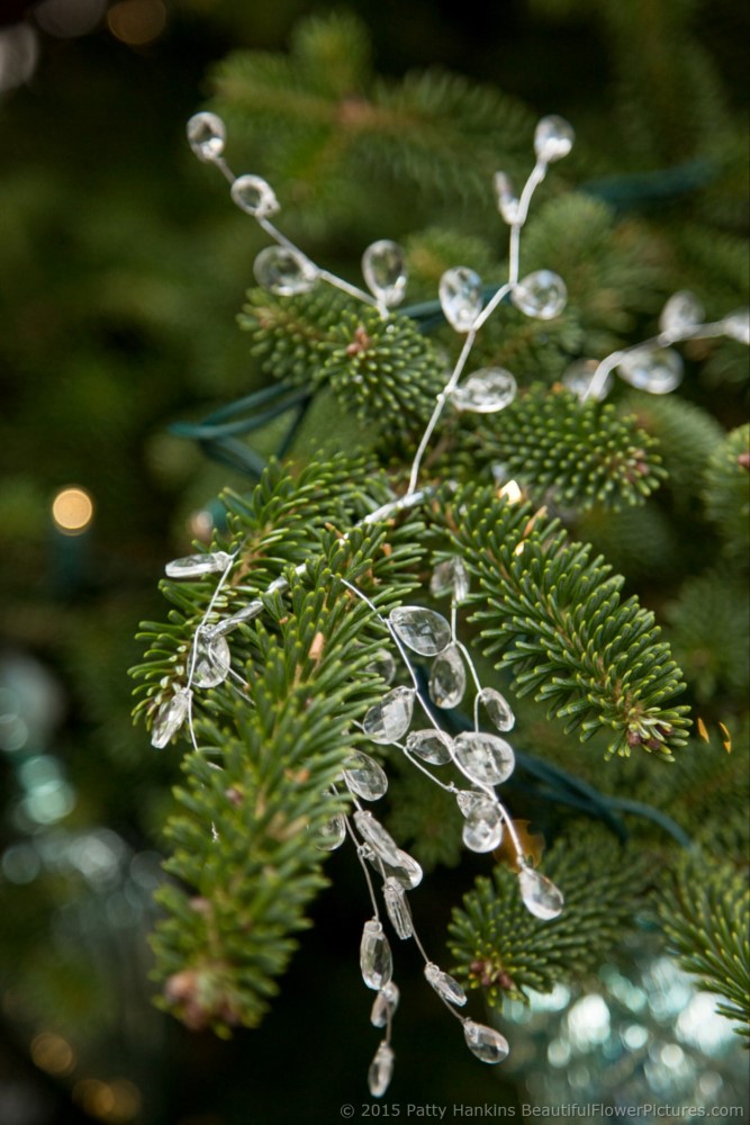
| dist the surface at (333, 659) to the faceted crystal bead at (375, 955) (m) | 0.056 |
| dist the surface at (325, 574) to the surface at (268, 501) (m) | 0.028 |
| estimated depth of the faceted crystal bead at (375, 955) (m) | 0.234 |
| sensor-to-surface at (333, 659) distance (m) | 0.224 |
| viewer distance to the surface at (268, 501) (m) | 0.257 |
| the surface at (540, 584) depth estimate (m) | 0.248 |
